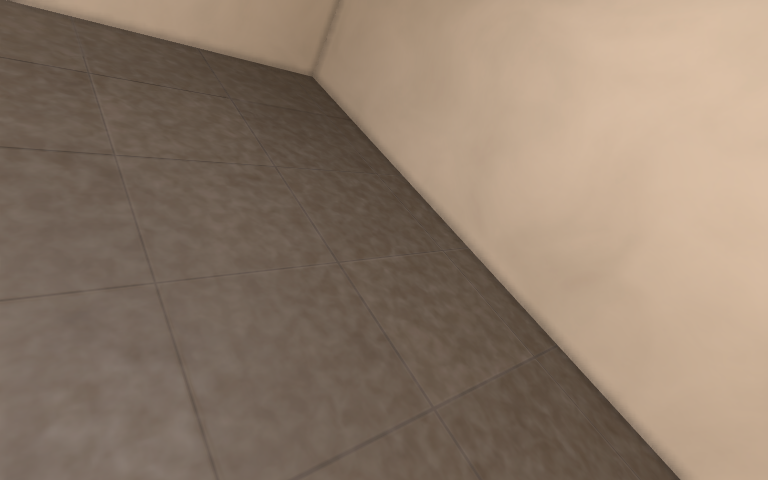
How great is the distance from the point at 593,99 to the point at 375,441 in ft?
3.538

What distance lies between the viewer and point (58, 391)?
0.606 meters

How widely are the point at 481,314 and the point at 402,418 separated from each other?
19.55 inches

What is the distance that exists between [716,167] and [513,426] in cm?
78.6

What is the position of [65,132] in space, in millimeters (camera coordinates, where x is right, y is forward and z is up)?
(-805, 1032, 272)

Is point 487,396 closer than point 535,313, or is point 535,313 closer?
point 487,396

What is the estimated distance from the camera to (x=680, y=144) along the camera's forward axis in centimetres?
103.0

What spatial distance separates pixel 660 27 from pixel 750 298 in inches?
27.67

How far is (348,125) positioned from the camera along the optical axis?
6.289ft

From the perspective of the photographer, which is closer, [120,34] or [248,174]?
[248,174]

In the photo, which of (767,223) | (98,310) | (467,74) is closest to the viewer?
(98,310)

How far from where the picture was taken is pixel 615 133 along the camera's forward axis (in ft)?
3.734

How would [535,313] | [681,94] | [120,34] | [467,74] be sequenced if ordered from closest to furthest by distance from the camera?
1. [681,94]
2. [535,313]
3. [467,74]
4. [120,34]

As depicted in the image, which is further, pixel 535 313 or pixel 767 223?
pixel 535 313

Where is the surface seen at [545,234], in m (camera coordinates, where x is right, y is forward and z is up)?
(0.516, 1.303, 0.018)

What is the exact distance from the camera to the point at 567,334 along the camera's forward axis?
4.163 ft

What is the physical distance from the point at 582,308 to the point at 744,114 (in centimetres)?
61.9

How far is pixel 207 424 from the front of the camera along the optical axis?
663 mm

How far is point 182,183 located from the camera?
1.083 m

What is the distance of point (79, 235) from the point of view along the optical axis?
2.703ft

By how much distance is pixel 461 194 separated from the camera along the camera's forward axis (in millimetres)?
1536

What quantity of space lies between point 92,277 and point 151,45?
4.159 feet

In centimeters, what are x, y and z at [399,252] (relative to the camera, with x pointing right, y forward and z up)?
(4.9, 129.4, -4.0)
